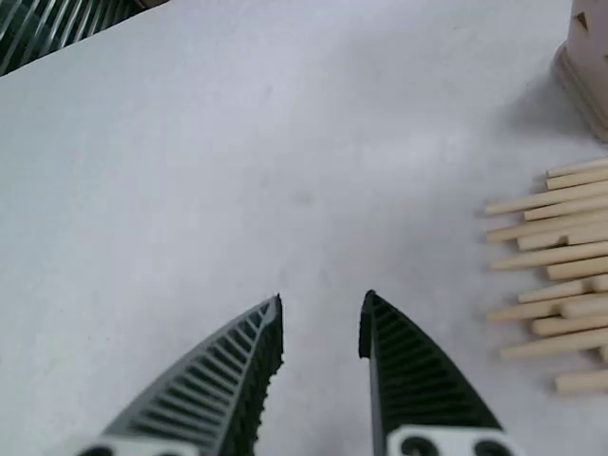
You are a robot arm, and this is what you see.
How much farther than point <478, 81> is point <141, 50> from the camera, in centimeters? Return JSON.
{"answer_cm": 14.1}

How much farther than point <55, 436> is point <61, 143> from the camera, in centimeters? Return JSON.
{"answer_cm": 12.8}

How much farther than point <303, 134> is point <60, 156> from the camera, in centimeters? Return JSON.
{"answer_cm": 7.9}

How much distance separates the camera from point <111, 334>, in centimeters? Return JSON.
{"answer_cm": 22.0}

